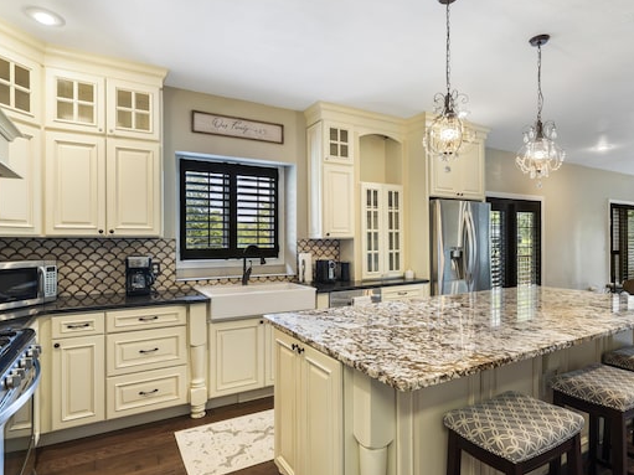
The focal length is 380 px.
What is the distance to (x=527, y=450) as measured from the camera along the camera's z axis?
1.28 m

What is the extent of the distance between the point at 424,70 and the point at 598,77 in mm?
1515

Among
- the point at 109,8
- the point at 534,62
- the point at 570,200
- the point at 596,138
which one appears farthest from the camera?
the point at 570,200

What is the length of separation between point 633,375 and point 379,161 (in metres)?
3.21

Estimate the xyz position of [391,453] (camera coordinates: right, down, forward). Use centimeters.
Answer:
(29, 83, 145)

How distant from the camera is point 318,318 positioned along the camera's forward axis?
6.66 feet

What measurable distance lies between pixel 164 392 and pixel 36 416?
0.76 meters

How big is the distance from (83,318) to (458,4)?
10.0ft

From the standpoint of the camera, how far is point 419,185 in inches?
163

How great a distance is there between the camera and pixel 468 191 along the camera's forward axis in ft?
14.3

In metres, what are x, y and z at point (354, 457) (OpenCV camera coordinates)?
(0.15, 0.87, 1.49)

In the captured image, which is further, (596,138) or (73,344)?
(596,138)

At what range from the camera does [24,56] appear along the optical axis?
2559 mm

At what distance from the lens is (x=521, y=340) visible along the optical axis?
1543 mm

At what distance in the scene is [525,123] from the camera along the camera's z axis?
14.4 ft

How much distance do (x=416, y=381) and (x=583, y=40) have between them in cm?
273

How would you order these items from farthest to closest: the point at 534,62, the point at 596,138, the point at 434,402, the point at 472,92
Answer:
the point at 596,138 > the point at 472,92 > the point at 534,62 > the point at 434,402

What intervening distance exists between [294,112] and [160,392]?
2.89 m

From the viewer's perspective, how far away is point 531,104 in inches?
148

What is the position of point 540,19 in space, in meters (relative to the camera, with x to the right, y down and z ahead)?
(1.38, -1.34, 2.29)

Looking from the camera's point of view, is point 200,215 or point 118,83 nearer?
point 118,83

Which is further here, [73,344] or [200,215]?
[200,215]

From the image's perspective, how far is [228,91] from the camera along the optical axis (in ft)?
11.4
